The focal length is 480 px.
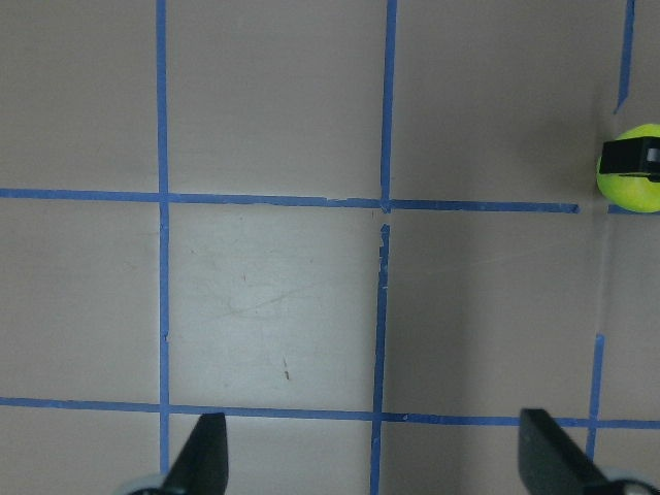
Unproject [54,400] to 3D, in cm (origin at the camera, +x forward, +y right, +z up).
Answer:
(54.7, -31.9, -17.3)

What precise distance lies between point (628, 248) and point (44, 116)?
0.64 m

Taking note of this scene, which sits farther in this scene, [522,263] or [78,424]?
[78,424]

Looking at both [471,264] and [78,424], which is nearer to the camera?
[471,264]

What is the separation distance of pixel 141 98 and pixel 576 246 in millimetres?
489

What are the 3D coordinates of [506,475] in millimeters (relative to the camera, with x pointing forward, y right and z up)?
(541, 197, -257)

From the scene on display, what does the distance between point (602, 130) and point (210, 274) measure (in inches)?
17.41

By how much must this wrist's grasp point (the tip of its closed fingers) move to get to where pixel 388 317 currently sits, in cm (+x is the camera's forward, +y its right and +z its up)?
(36.5, 4.8, -1.7)

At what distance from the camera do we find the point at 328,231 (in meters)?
0.52

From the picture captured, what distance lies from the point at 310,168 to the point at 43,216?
29.8 cm

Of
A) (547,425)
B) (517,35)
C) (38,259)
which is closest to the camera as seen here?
(547,425)

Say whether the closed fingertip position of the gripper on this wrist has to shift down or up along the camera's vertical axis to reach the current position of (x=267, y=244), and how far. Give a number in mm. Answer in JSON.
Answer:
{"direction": "up", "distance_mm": 62}

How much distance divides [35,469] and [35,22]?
1.646ft

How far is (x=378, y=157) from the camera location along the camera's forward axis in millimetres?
506

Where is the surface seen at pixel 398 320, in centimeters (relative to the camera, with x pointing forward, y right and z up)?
(52.5, 7.2, -7.8)

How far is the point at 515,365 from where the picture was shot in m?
0.53

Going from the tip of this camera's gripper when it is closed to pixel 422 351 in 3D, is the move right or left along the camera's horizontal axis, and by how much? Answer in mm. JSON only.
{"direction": "right", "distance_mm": 86}

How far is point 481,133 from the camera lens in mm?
500

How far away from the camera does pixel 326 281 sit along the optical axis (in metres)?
0.52

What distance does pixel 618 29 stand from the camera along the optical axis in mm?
485

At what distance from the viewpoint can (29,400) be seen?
0.55 metres

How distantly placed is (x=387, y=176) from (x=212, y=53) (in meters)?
0.22

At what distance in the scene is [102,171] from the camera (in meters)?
0.52

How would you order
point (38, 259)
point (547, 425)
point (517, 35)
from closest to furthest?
point (547, 425), point (517, 35), point (38, 259)

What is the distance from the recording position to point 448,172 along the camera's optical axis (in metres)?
0.51

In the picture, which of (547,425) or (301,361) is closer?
(547,425)

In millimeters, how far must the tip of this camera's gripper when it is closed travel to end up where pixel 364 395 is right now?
391
